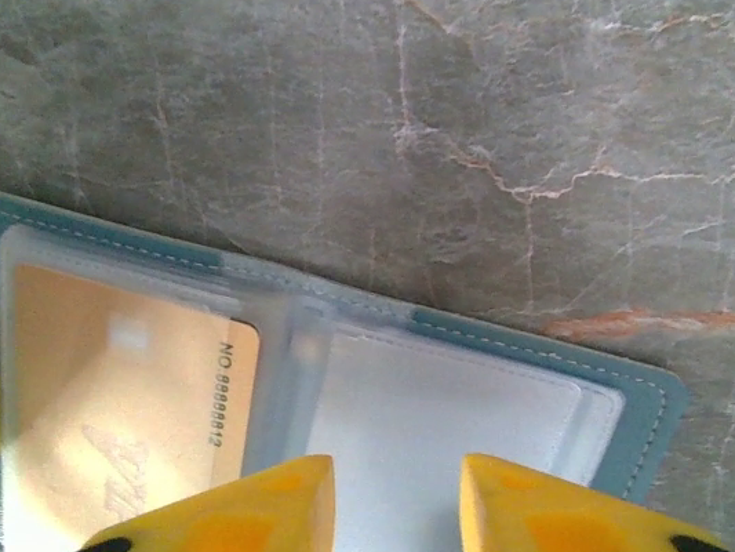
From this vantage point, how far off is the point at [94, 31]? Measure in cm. Around 11.0 cm.
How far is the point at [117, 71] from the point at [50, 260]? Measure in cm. Around 4.1 cm.
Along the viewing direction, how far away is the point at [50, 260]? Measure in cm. Around 11.4 cm.
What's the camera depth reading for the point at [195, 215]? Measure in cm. Around 11.8 cm.
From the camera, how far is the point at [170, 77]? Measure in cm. Around 11.0 cm.
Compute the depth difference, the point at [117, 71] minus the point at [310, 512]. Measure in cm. Around 3.9 cm.
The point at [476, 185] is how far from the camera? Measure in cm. Around 10.5 cm.
